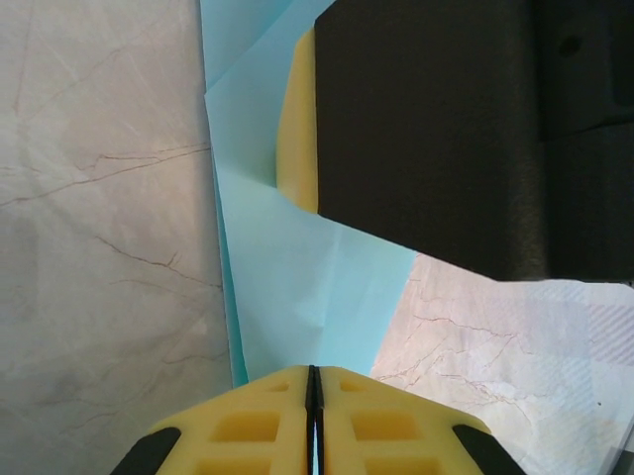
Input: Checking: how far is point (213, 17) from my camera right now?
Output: 4.0 in
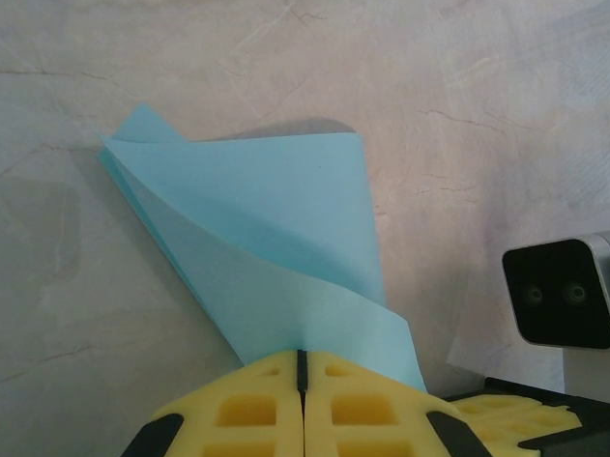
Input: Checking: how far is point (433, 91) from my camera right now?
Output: 6.2 in
